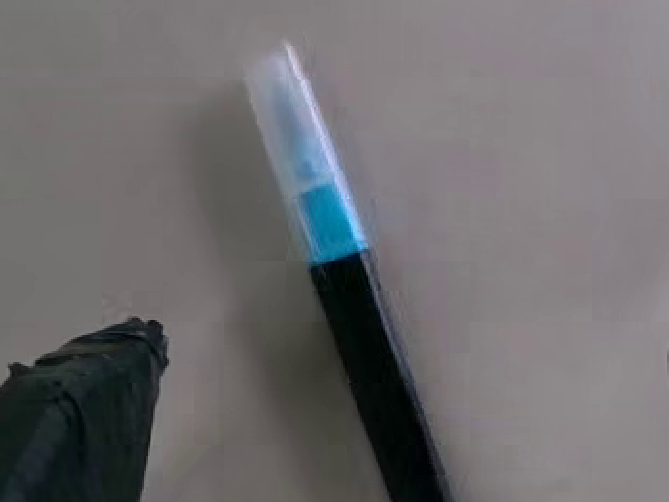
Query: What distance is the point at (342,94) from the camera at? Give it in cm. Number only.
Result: 13.4
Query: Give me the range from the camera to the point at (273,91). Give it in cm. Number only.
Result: 13.2
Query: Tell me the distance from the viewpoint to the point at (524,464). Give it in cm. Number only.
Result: 12.6
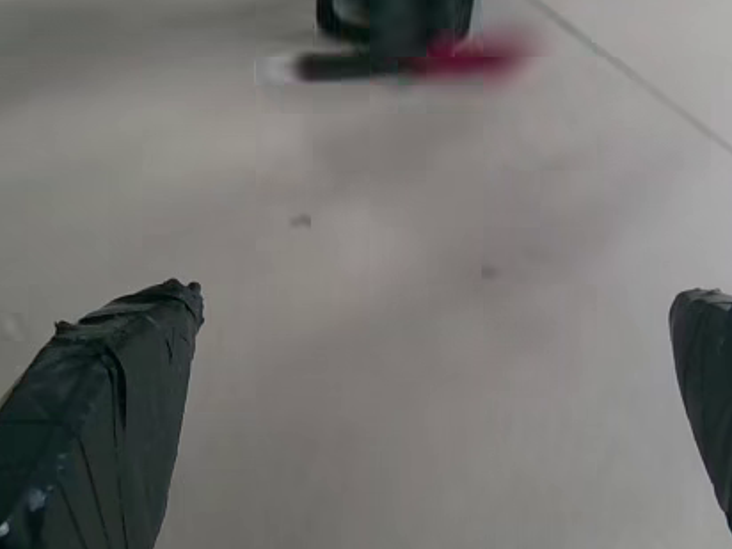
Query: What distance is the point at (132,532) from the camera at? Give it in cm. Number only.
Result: 7.5
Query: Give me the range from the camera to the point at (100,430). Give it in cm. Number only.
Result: 6.8
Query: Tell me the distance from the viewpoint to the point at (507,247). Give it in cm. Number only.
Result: 27.2
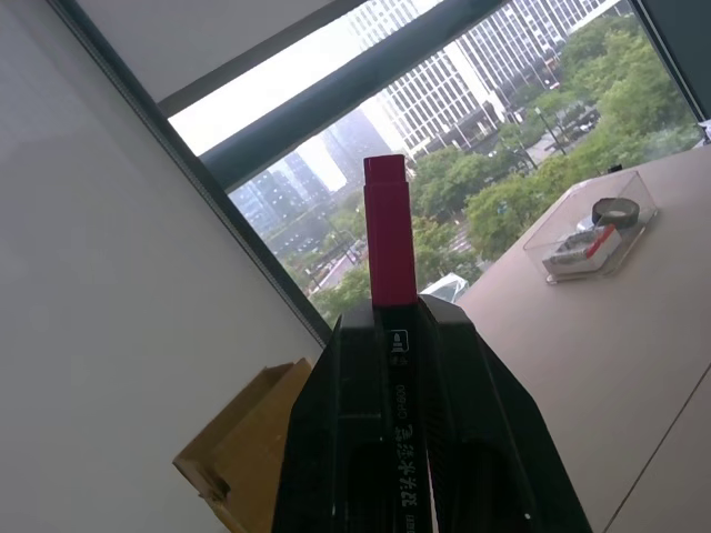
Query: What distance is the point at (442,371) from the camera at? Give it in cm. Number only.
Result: 6.9
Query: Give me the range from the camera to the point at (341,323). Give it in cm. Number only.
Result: 8.2
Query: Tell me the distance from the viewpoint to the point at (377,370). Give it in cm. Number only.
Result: 6.8
